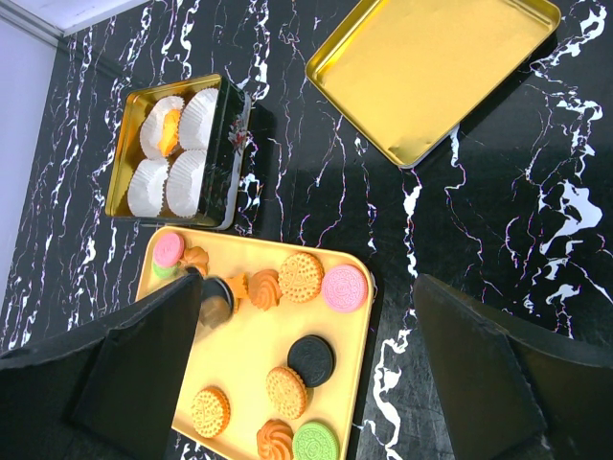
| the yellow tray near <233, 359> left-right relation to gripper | left |
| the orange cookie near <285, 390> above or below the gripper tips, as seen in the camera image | below |
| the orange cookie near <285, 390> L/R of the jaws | left |
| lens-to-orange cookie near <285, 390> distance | 34.0cm |
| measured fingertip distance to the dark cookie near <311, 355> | 21.4cm |
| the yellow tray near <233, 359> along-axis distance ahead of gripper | 7.4cm |
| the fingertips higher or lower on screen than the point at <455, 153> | lower |
